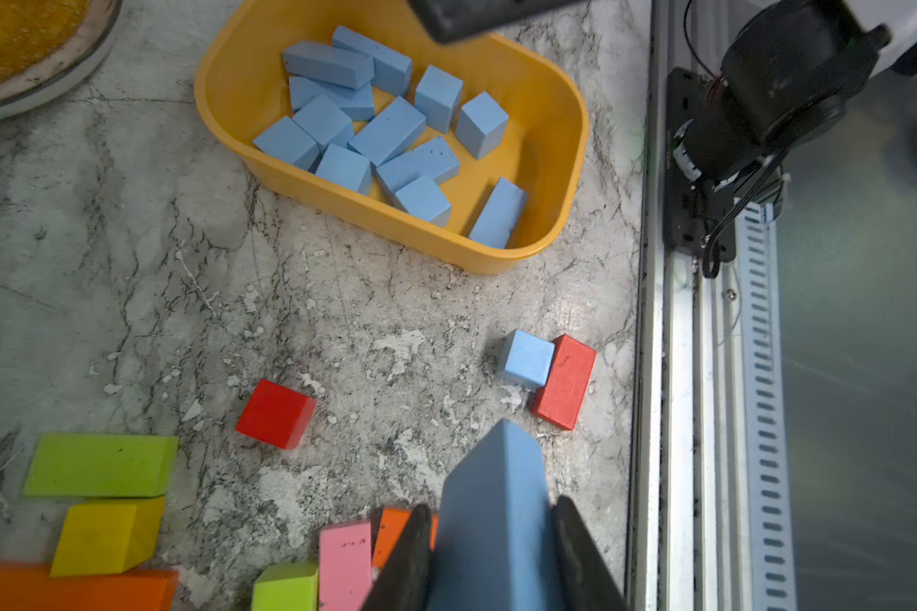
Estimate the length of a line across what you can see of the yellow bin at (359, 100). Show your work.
Physical size: about 23.8 cm
Opposite edges: (219, 33), (571, 202)
Size in the image = sqrt((571 - 219)^2 + (202 - 33)^2) = 390 px
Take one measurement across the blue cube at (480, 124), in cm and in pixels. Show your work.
Physical size: about 3.9 cm
Opposite edges: (461, 142), (500, 107)
Size in the image = sqrt((500 - 461)^2 + (142 - 107)^2) = 52 px
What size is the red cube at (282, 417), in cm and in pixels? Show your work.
Physical size: about 3.3 cm
Opposite edges: (247, 404), (305, 426)
Size in the image = sqrt((305 - 247)^2 + (426 - 404)^2) = 62 px
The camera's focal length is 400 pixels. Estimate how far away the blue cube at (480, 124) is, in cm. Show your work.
Distance = focal length * physical size / size in the image = 400 * 3.9 / 52 = 30.0 cm
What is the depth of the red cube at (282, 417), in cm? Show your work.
Distance = focal length * physical size / size in the image = 400 * 3.3 / 62 = 21.3 cm
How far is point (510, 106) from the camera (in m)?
0.329
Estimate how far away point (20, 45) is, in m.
0.242
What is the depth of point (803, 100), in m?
0.252
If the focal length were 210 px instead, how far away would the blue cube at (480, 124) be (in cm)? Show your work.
Distance = focal length * physical size / size in the image = 210 * 3.9 / 52 = 15.8 cm
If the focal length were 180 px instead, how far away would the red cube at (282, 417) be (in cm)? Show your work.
Distance = focal length * physical size / size in the image = 180 * 3.3 / 62 = 9.6 cm
